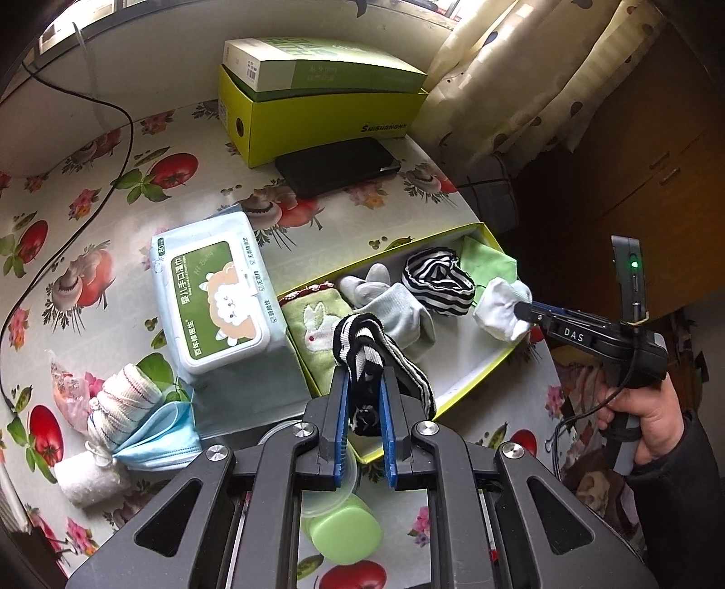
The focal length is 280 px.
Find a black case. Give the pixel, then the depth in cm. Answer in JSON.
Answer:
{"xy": [335, 166], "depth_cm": 32.5}

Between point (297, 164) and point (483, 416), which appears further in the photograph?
point (297, 164)

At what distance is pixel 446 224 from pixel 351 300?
7.94 inches

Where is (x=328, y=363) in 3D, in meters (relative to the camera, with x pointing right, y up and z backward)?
(-0.024, -0.044, -0.202)

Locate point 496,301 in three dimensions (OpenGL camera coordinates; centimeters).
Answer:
(15.0, 0.2, -28.3)

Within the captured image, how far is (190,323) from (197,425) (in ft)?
0.251

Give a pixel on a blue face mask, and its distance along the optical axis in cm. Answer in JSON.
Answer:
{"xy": [159, 440], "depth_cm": 14.9}

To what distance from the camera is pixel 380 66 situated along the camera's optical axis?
24.4 centimetres

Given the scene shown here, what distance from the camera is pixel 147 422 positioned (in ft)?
0.495

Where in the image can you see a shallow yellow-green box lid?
[458, 385]

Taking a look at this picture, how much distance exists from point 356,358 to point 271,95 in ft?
0.886

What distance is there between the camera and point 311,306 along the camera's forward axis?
0.211 metres

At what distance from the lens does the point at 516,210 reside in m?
0.720

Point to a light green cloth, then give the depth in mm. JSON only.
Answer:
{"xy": [490, 263], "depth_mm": 335}

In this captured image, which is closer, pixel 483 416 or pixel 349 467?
pixel 349 467

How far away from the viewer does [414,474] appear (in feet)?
0.210

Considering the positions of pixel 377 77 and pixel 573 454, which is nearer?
pixel 377 77

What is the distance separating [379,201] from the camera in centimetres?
33.7

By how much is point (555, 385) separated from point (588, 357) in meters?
0.730

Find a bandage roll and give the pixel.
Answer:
[113, 403]

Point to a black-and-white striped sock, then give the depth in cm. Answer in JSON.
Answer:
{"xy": [437, 281], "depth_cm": 27.6}

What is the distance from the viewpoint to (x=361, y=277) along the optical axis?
0.857ft

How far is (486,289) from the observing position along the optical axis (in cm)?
29.1
